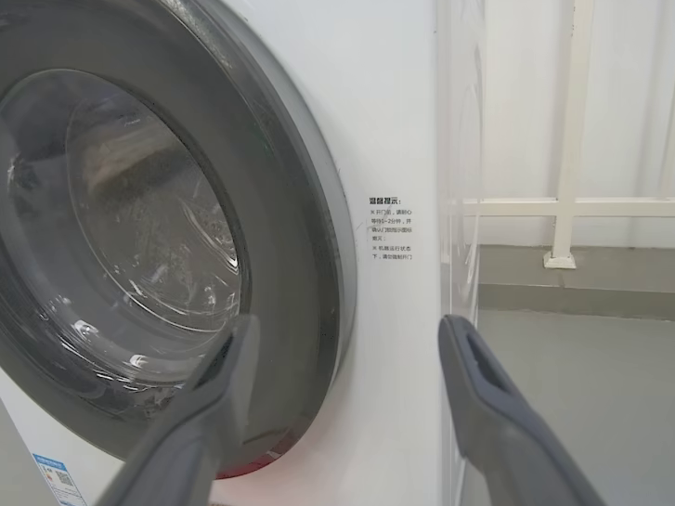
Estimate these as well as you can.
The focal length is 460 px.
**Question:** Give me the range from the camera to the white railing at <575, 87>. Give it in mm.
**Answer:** 809 mm

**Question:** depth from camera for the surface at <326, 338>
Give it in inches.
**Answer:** 12.0 in

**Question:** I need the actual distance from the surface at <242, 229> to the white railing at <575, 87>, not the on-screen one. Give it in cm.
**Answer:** 75.6 cm

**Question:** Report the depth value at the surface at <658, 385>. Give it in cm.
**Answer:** 77.1 cm

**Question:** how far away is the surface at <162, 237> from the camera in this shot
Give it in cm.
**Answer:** 42.3 cm

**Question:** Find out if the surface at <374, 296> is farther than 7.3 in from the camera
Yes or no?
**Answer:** yes

